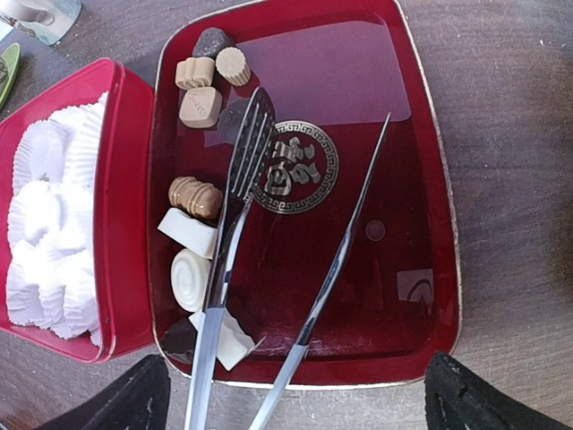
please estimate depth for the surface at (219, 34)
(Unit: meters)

~0.179 m

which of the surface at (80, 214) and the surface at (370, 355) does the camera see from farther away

the surface at (80, 214)

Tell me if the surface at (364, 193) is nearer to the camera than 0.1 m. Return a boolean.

false

